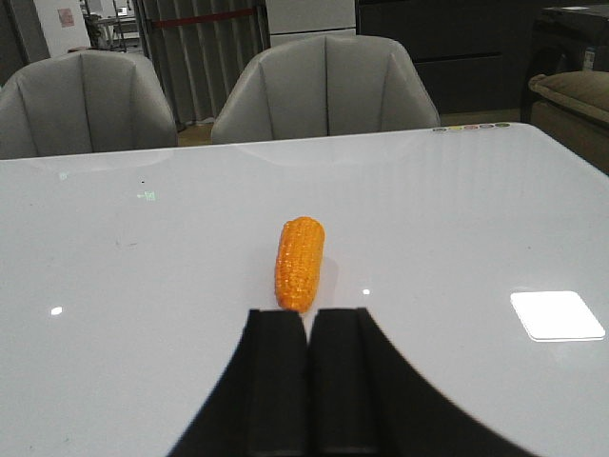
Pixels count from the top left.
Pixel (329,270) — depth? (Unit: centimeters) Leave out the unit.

48.1

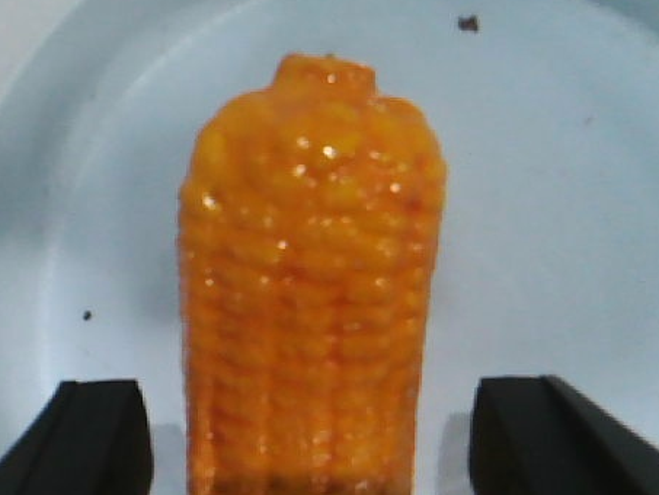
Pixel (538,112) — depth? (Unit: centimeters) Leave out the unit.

14.0

